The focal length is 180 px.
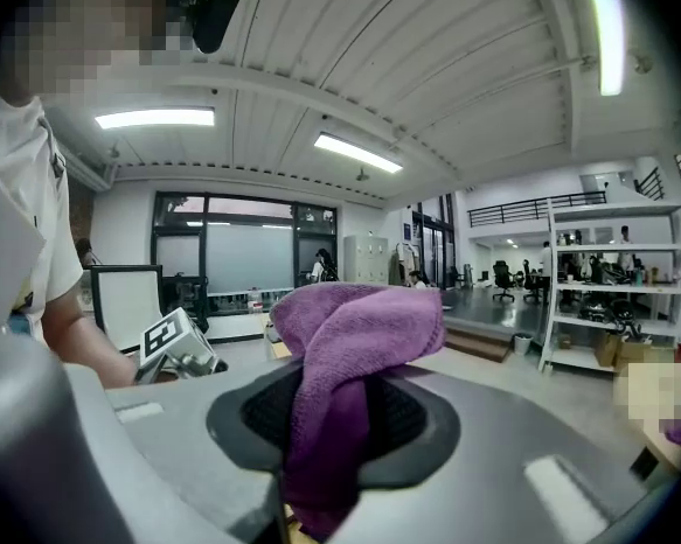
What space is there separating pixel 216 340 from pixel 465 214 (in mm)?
8899

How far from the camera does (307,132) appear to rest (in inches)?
71.37

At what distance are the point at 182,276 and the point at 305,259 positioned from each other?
2246 millimetres

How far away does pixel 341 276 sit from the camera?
3.603m

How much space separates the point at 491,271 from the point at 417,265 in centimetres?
555.6

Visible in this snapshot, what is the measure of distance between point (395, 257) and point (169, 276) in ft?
15.107

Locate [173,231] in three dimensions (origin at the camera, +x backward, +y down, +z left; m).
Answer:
(-2.261, -0.684, 2.787)

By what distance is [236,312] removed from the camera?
9.398ft

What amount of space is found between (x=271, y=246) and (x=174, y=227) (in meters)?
1.762

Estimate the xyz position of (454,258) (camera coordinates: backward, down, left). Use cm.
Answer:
(-617.7, -52.2, -440.2)

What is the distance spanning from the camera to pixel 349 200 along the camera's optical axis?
3587 millimetres

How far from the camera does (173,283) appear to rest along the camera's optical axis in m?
2.269

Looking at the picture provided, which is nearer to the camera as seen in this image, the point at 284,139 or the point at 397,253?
the point at 284,139

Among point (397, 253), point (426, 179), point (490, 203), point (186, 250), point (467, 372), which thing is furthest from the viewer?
point (490, 203)

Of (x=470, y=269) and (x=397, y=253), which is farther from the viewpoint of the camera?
(x=470, y=269)

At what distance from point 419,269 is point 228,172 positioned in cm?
442.2

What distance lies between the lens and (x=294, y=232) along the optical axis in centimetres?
335.9

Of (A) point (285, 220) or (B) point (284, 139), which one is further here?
(A) point (285, 220)

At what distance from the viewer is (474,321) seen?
2557 millimetres

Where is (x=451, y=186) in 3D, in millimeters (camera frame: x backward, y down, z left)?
(-2729, -1542, -1997)

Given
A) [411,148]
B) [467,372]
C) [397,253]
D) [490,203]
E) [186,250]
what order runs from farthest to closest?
[490,203] > [397,253] > [186,250] > [411,148] > [467,372]

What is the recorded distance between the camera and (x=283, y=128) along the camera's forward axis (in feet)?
5.600

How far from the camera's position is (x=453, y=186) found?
2.704 m
